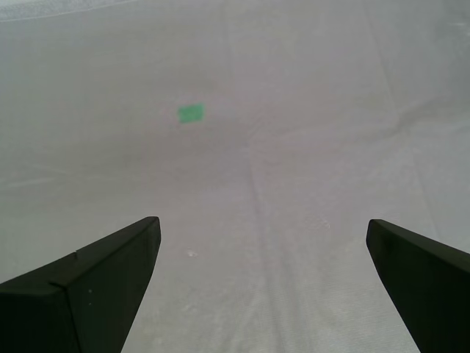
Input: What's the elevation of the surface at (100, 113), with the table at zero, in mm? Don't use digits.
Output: zero millimetres
